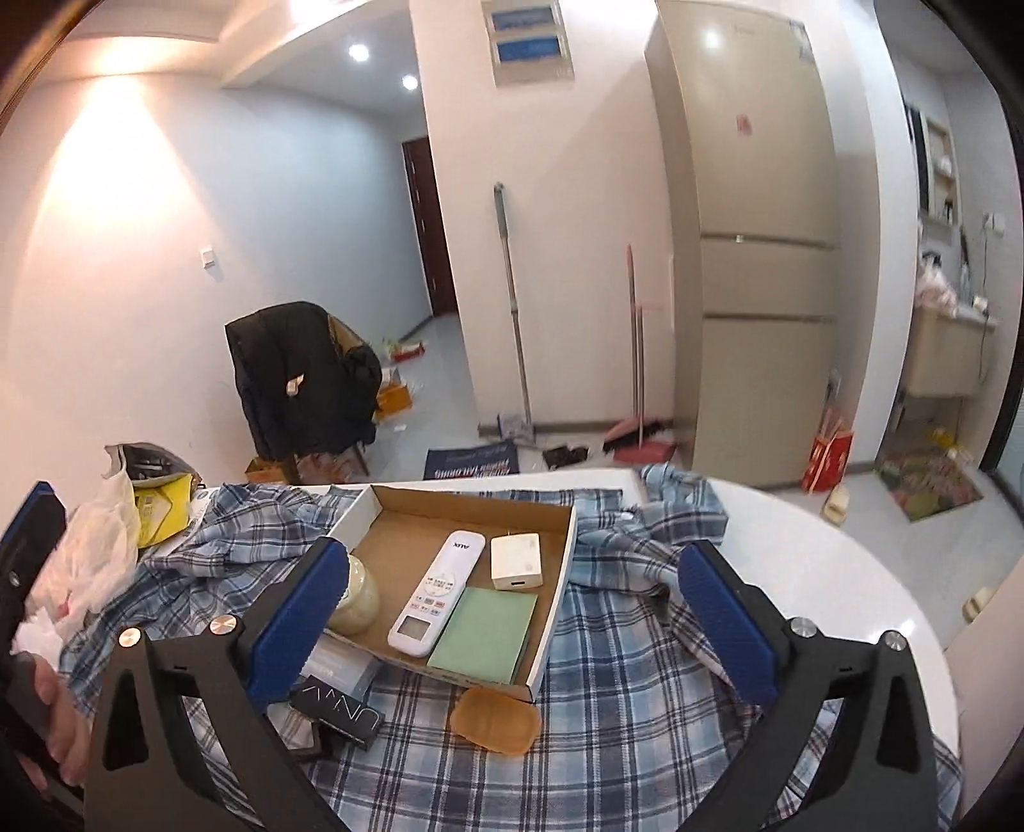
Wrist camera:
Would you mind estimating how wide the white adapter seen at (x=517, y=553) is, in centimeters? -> About 4.4 centimeters.
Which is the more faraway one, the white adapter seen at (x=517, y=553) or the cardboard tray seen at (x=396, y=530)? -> The cardboard tray.
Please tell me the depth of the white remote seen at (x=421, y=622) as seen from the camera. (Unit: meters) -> About 0.298 meters.
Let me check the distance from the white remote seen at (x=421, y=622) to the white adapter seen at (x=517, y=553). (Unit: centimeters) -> About 10.7 centimeters.
